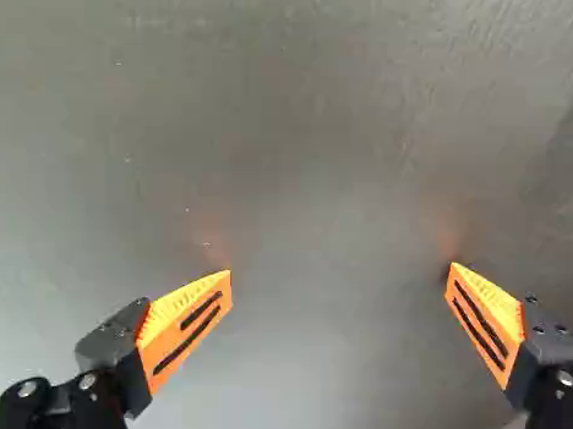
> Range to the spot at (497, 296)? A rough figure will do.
13 centimeters
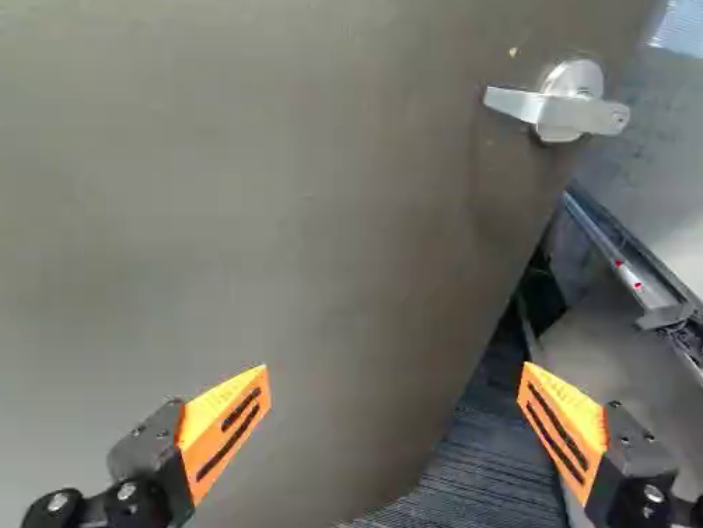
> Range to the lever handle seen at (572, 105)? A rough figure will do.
30 centimeters
